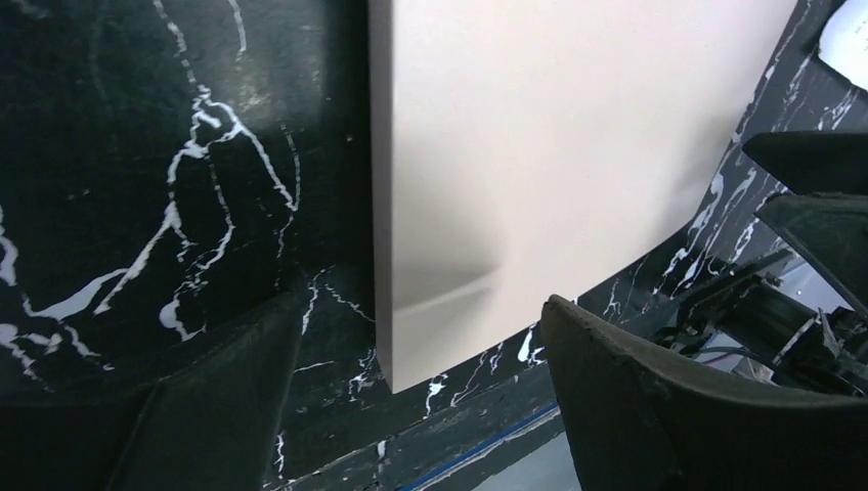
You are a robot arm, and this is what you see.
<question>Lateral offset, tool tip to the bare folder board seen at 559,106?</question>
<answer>52 mm right to line up with the bare folder board seen at 559,106.</answer>
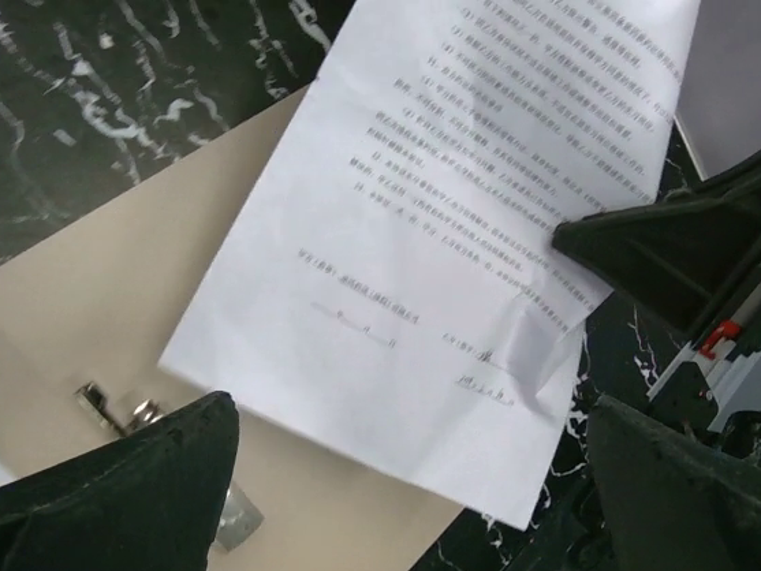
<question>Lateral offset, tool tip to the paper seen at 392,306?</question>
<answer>11 mm left to line up with the paper seen at 392,306.</answer>
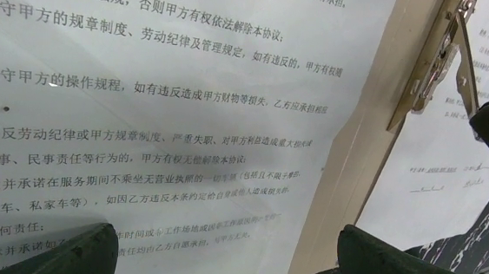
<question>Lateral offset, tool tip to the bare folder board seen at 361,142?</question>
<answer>75 mm right to line up with the bare folder board seen at 361,142.</answer>
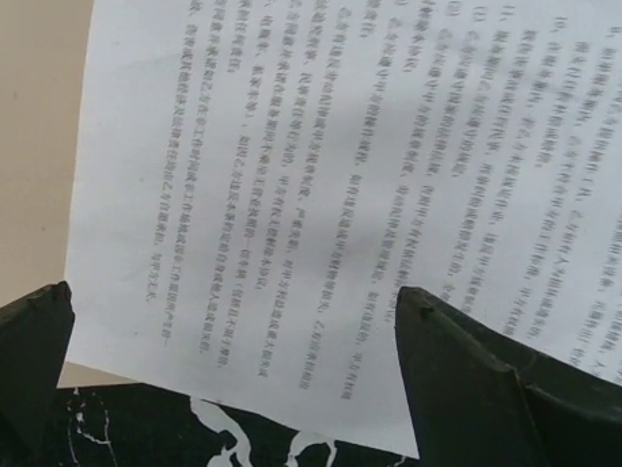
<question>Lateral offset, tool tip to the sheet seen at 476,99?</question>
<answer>86 mm right to line up with the sheet seen at 476,99.</answer>
